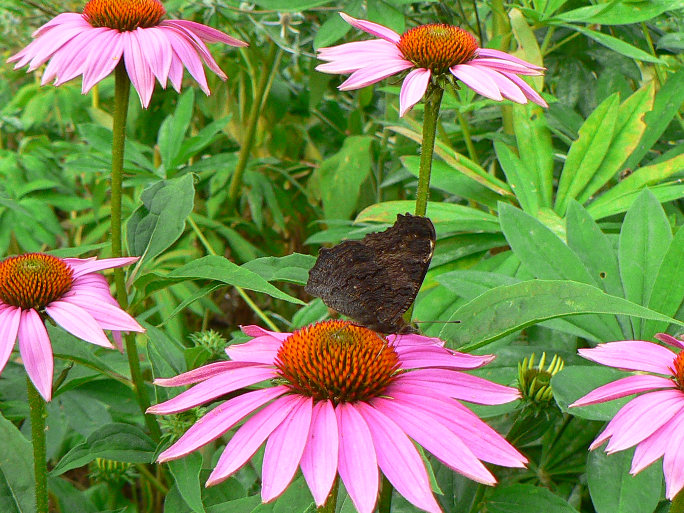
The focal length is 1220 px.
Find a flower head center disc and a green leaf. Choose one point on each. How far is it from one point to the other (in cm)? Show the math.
Flower head center disc: at (337, 362), depth ≈ 32.2 cm
Green leaf: at (535, 308), depth ≈ 35.6 cm
Difference in the image plane ≈ 6.1 cm
Depth difference = 35.6 - 32.2 = 3.4 cm
Distance = √(difference in the image plane² + depth difference²) = √(6.1² + 3.4²) = 7.0 cm
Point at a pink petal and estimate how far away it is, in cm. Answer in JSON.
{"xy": [221, 420], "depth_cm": 32.2}
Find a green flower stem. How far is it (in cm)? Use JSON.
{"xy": [118, 235], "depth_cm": 45.5}
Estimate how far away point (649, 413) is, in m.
0.334
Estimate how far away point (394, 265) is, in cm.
37.5
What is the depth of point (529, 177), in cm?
58.9
